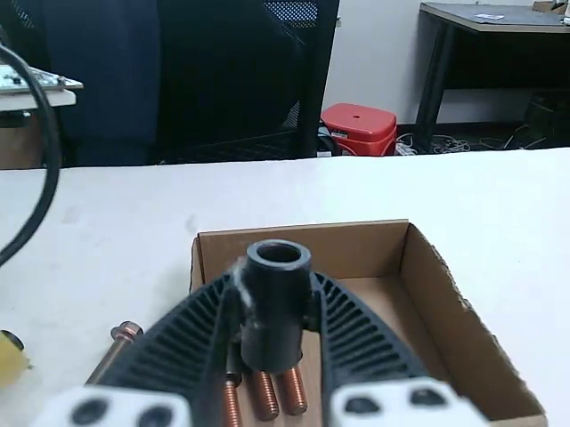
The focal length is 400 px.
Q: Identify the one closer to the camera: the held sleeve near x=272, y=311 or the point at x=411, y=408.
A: point at x=411, y=408
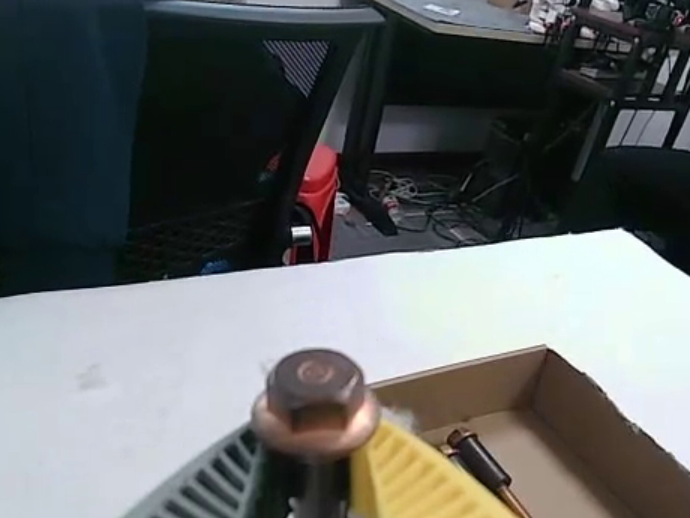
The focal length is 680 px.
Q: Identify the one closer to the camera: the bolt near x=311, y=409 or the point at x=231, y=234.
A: bolt near x=311, y=409
